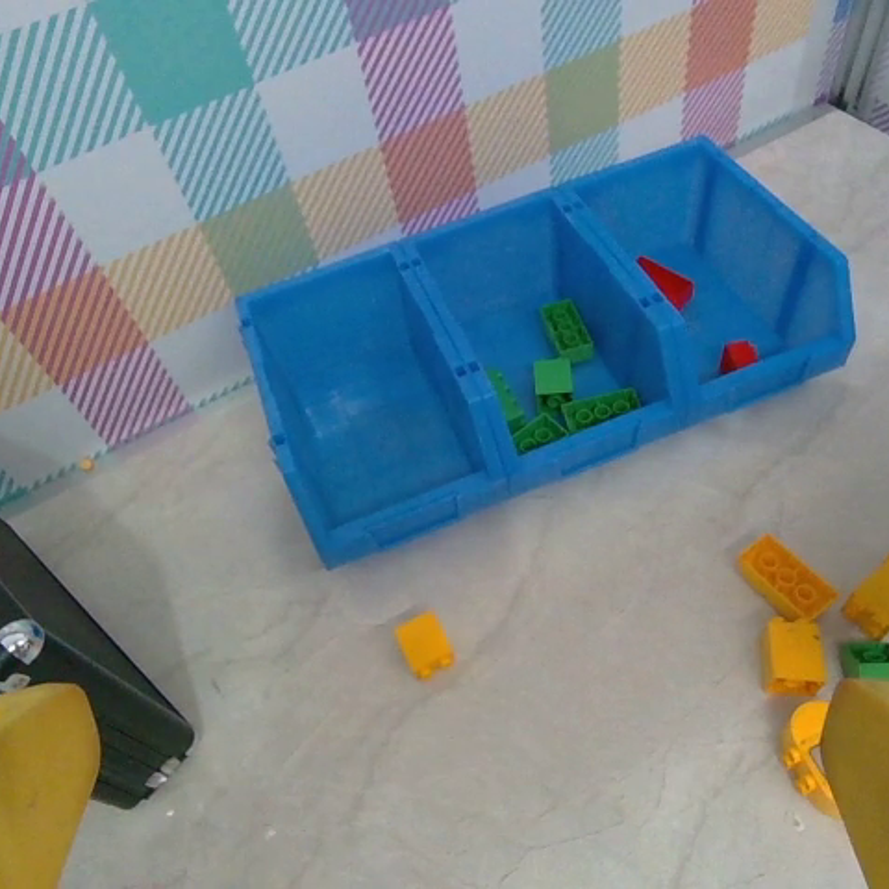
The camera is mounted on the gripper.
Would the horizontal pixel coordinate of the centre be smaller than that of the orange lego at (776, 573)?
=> Yes.
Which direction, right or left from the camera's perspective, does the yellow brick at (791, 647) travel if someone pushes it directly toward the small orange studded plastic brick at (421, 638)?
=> Left.
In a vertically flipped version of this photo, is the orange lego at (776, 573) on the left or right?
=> Right.
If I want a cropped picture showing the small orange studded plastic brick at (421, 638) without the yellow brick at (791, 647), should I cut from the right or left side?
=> Right.
